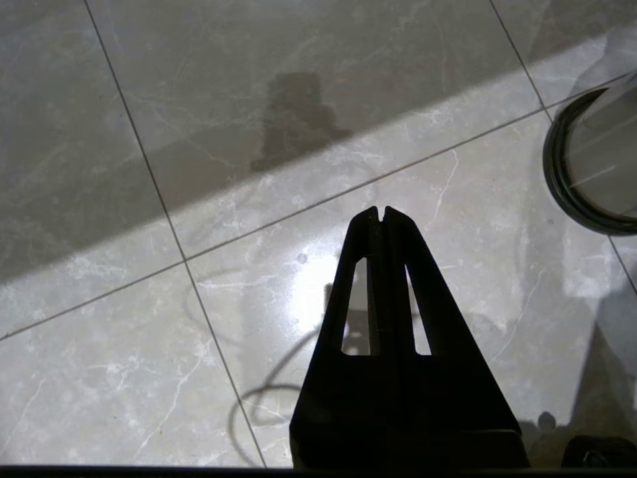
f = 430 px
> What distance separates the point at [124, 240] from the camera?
68 cm
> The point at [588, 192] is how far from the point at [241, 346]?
55 cm
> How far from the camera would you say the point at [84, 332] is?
67 cm
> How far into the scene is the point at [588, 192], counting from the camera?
60 cm
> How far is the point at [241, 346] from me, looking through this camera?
65 cm
